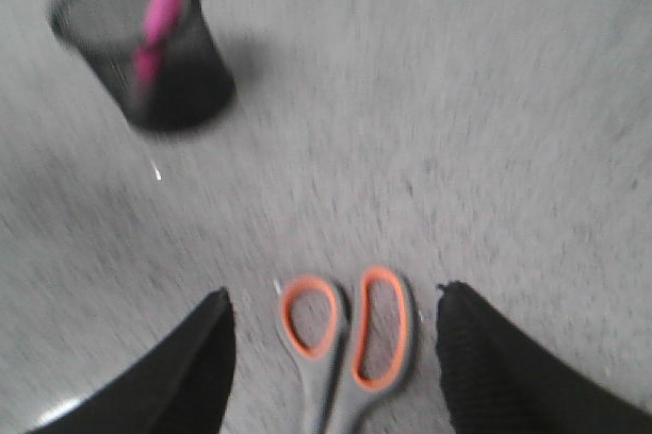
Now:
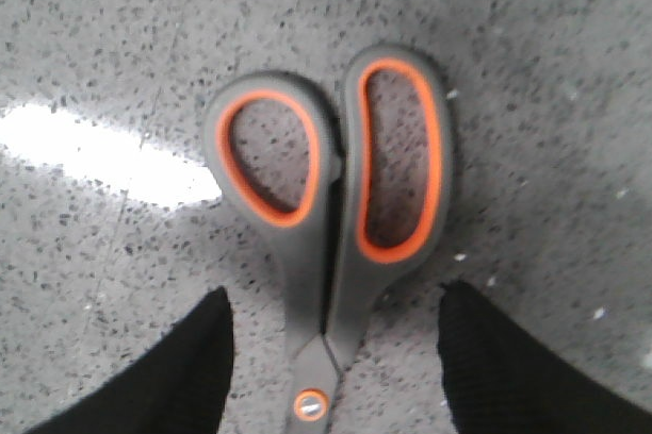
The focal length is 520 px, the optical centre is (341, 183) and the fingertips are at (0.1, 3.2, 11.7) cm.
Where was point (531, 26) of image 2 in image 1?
[461, 265]
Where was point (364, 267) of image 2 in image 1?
[355, 391]
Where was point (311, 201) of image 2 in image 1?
[327, 342]
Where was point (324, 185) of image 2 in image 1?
[336, 334]
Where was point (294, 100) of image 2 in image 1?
[326, 285]
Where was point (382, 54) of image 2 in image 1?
[377, 266]
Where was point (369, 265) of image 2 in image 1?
[358, 390]
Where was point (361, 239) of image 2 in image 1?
[355, 372]
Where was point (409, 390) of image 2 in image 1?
out of view
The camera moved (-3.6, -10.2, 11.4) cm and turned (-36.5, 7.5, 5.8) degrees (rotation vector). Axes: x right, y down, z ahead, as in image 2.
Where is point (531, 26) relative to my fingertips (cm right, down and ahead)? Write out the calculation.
Same point in image 1: (461, 265)
Lens distortion: small
Corrected for the turn = (461, 265) rotated by (36.5, -7.5, -5.8) degrees = (389, -97)
Shift in x = 389 − 531 = -142 px
Pixels from centre = 389 − 341 = 48 px
Depth = (focal length × move right − pixels from centre × move ahead) / shift = (520 × (-3.6) − 48 × 11.4) / (-142) = (-1872 − 547.2) / (-142) = -2419.2 / (-142) = 17.0 cm
Right of the camera = (x − centre x) × depth / focal length = (531 − 341) × 17.0 / 520 = 6.2 cm
Down from the camera = (y − centre y) × depth / focal length = (26 − 183) × 17.0 / 520 = -5.1 cm
Offset = (right, down, depth) − fingertips = (6.2, -5.1, 17.0) − (0.1, 3.2, 11.7) = (6.1, -8.3, 5.3) cm
Would the fingertips close on that exact spot? no
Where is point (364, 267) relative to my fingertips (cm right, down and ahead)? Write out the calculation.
Same point in image 1: (355, 391)
Lens distortion: small
Corrected for the turn = (355, 391) rotated by (36.5, -7.5, -5.8) degrees = (289, 48)
Shift in y = 48 − 267 = -219 px
Pixels from centre = 48 − 183 = -135 px
Depth = (focal length × move down − pixels from centre × move ahead) / shift = (520 × (-10.2) − (-135) × 11.4) / (-219) = (-5304 − (-1539)) / (-219) = -3765 / (-219) = 17.2 cm
Right of the camera = (x − centre x) × depth / focal length = (364 − 341) × 17.2 / 520 = 0.8 cm
Down from the camera = (y − centre y) × depth / focal length = (267 − 183) × 17.2 / 520 = 2.8 cm
Offset = (right, down, depth) − fingertips = (0.8, 2.8, 17.2) − (0.1, 3.2, 11.7) = (0.7, -0.4, 5.5) cm
Would the fingertips close on that exact spot? no
